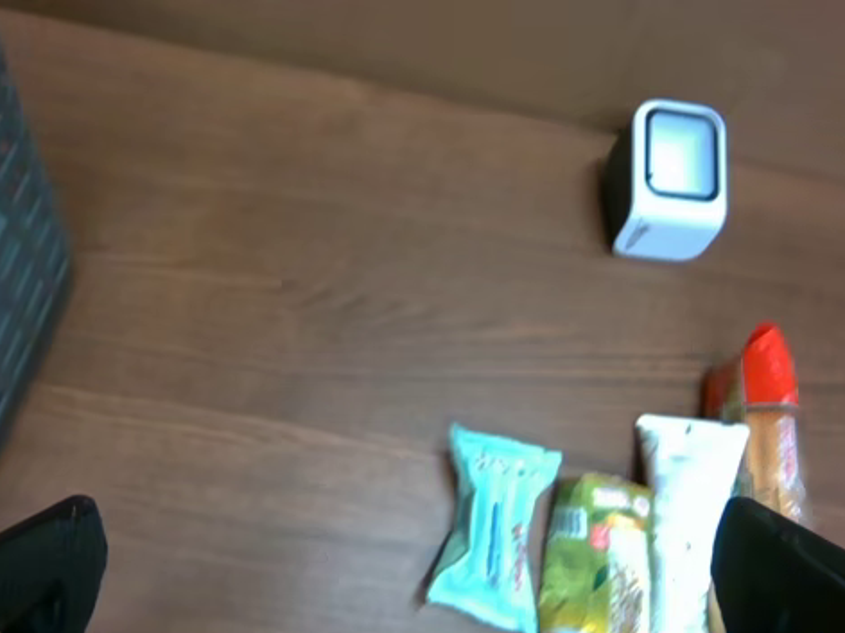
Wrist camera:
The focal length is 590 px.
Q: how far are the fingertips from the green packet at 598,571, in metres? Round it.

approximately 0.35 metres

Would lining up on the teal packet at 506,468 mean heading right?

yes

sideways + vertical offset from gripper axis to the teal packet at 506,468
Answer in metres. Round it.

right 0.08 metres and down 0.20 metres

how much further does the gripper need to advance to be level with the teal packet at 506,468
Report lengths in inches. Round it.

approximately 10 inches

